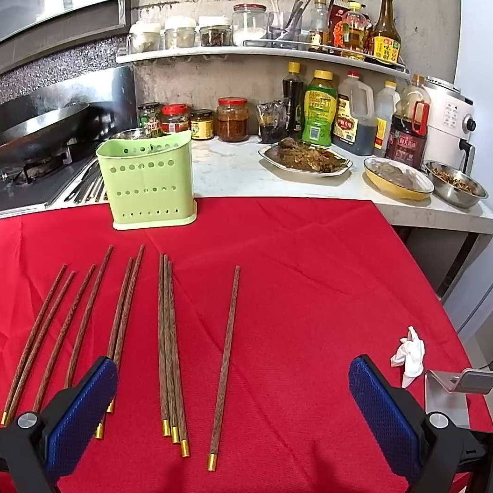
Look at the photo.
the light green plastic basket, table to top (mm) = 128
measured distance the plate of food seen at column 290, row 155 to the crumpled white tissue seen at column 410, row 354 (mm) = 519
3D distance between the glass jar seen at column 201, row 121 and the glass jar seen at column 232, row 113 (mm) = 97
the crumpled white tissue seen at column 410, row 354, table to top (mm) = 30
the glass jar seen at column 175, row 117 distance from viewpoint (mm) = 724
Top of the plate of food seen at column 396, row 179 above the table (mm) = 41
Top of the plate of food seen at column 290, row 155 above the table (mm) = 39
